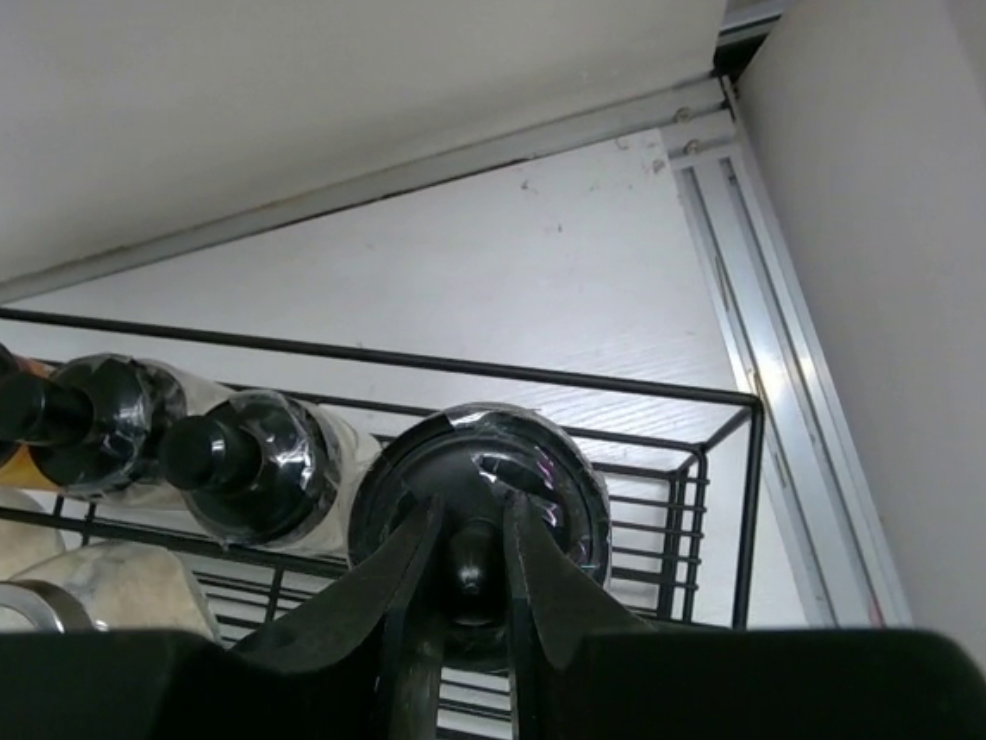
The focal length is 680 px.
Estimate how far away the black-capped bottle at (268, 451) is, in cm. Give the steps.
Real span ≈ 5.5 cm
Opposite edges: (238, 542), (286, 398)
Apparent span = sqrt((286 - 238)^2 + (542 - 398)^2) = 152 px
Depth = focal length * real span / apparent span = 680 * 5.5 / 152 = 24.6 cm
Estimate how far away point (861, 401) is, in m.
0.474
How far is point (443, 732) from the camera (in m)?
0.461
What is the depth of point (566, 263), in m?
0.515
